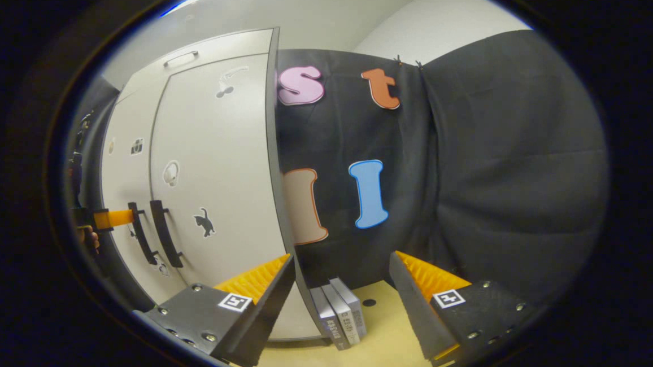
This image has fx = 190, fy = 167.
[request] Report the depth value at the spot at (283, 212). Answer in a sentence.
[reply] Its depth is about 0.274 m.
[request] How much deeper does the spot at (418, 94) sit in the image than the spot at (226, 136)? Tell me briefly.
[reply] Around 0.458 m, I think.
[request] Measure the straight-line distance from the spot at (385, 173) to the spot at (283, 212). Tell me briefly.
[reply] Somewhere around 0.500 m.
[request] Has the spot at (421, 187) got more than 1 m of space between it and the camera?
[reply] no
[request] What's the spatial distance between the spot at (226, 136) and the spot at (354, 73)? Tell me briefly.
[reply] 0.674 m
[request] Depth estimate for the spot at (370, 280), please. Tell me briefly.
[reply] Roughly 0.677 m from the viewpoint.
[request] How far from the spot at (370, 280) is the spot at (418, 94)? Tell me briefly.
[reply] Just about 1.028 m.
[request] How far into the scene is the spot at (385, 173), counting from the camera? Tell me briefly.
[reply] 0.667 m, roughly.
